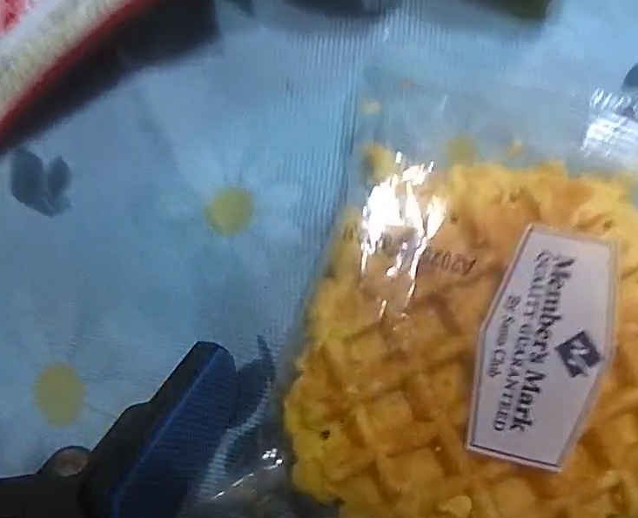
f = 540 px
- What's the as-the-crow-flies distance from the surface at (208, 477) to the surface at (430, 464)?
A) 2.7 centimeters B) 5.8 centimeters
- B
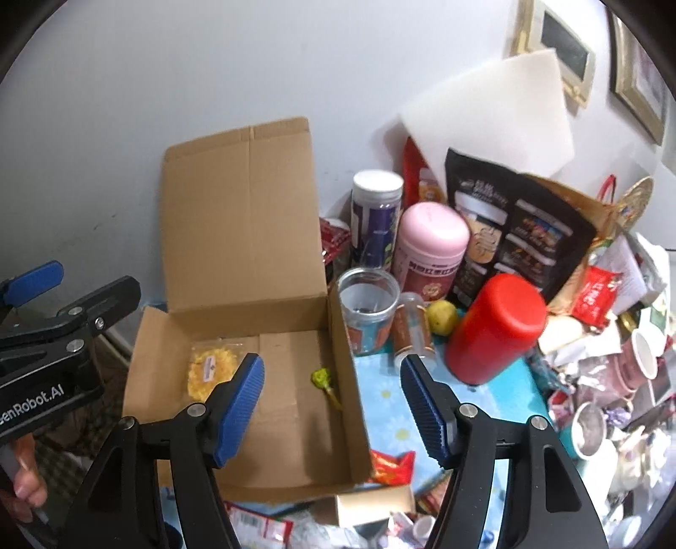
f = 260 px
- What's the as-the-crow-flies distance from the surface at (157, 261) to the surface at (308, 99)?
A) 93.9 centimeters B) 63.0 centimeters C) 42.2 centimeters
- C
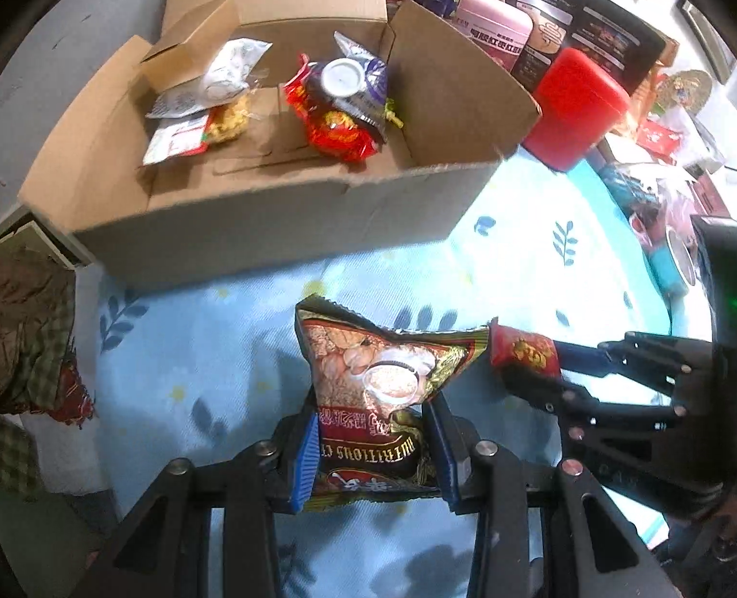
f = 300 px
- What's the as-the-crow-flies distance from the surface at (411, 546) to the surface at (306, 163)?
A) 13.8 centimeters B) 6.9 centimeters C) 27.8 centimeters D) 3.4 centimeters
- C
